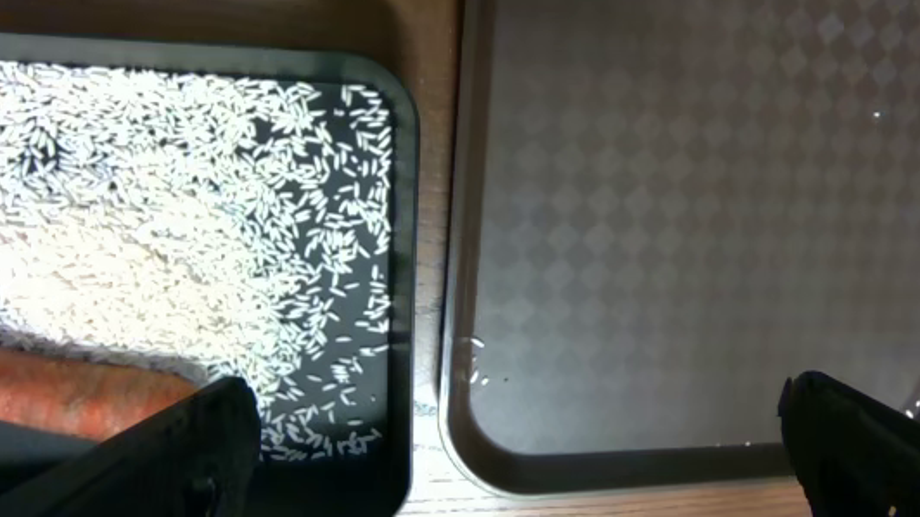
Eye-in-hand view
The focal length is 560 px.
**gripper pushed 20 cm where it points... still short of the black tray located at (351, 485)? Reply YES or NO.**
NO.

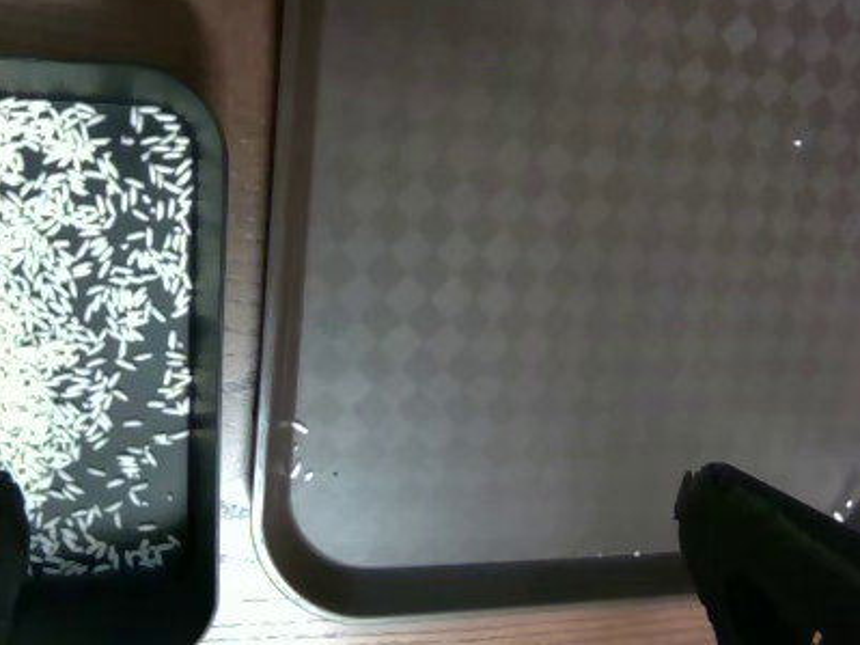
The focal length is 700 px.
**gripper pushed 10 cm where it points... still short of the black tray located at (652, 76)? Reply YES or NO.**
YES.

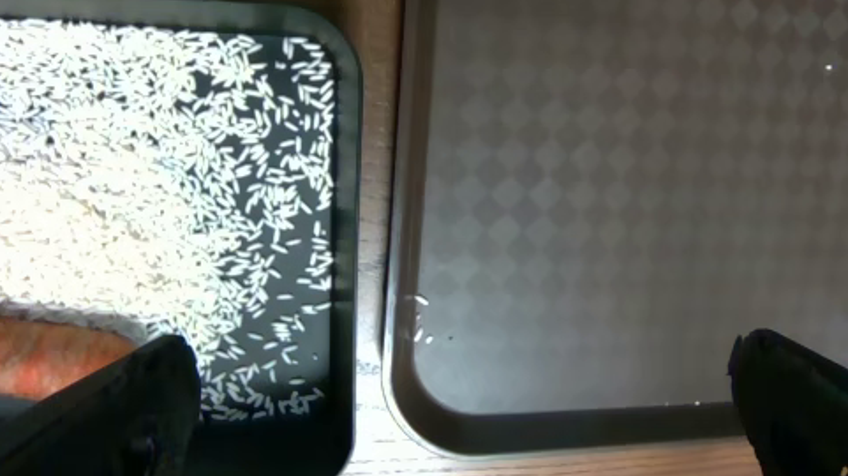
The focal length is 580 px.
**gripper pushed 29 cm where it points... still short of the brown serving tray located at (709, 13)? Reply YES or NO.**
NO.

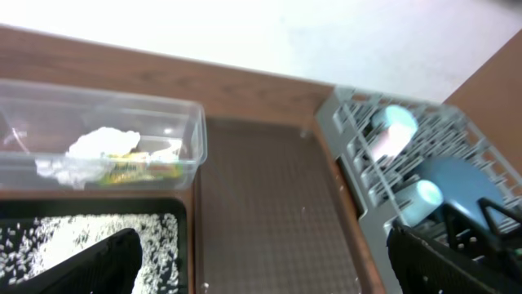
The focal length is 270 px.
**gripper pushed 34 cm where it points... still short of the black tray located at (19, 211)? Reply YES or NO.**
NO.

